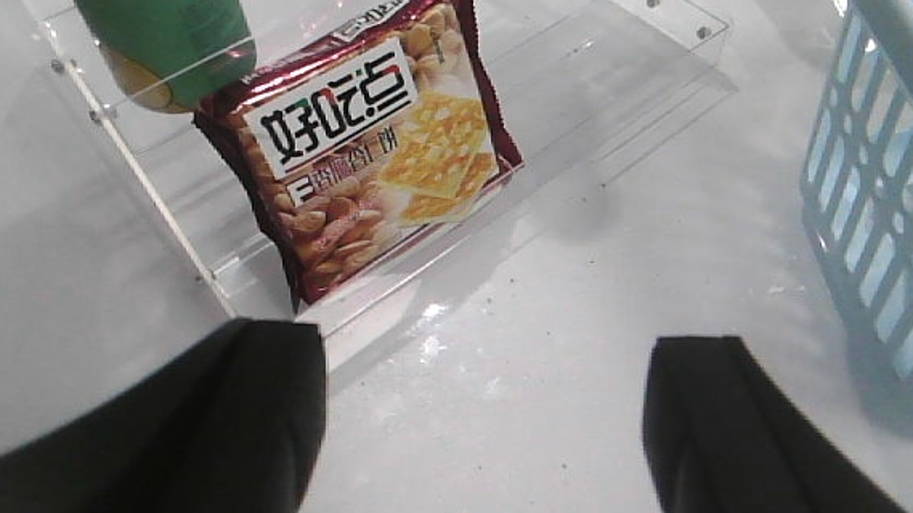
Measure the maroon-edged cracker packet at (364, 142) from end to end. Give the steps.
Real size ≈ 13.6 cm
Edge pixels: (253, 202), (488, 77)
Apparent size = √((488 − 253)² + (202 − 77)²) = 266 px
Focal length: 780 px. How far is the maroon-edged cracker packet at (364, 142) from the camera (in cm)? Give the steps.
Distance from the camera = focal length × real size ÷ apparent size = 780 × 13.6 ÷ 266 = 39.9 cm
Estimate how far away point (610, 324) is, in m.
0.403
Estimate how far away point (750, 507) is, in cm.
7.8
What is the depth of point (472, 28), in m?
0.395
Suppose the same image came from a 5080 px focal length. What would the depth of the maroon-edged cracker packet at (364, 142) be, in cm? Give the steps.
Distance from the camera = focal length × real size ÷ apparent size = 5080 × 13.6 ÷ 266 = 259.7 cm
